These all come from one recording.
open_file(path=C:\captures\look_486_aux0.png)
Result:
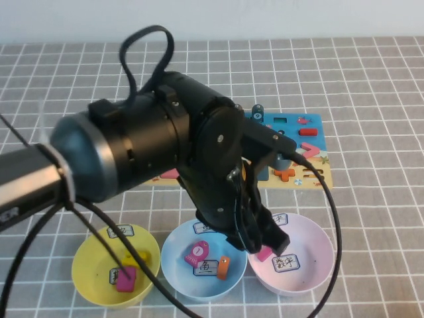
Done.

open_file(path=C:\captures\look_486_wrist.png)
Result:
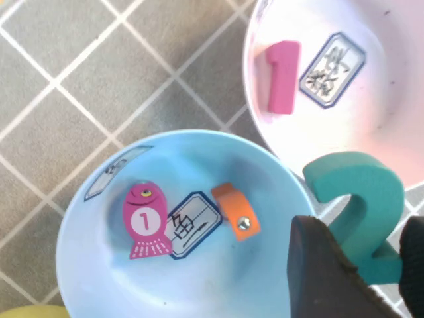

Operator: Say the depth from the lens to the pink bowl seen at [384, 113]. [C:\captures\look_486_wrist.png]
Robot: 0.227 m
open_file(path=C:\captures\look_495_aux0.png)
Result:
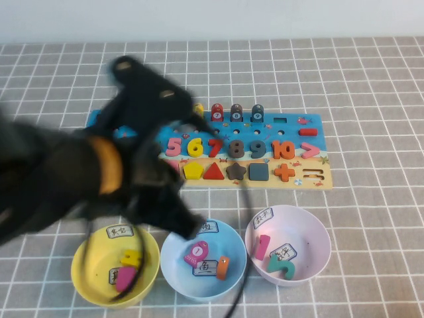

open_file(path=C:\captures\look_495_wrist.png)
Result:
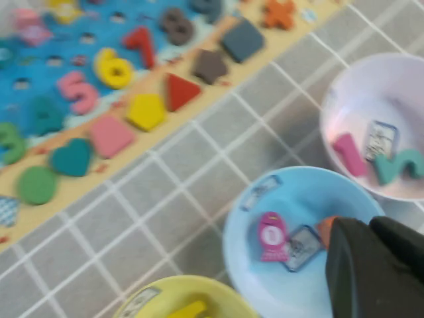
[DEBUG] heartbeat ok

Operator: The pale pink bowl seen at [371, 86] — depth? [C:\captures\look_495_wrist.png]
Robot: 0.360 m
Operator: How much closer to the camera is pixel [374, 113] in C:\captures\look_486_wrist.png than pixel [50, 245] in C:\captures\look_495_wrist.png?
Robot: 0.131 m
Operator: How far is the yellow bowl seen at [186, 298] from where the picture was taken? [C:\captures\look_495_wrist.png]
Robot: 0.319 m
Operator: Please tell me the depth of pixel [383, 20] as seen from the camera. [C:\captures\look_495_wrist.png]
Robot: 0.396 m
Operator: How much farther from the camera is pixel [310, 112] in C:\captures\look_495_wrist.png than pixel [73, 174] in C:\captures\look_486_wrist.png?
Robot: 0.148 m
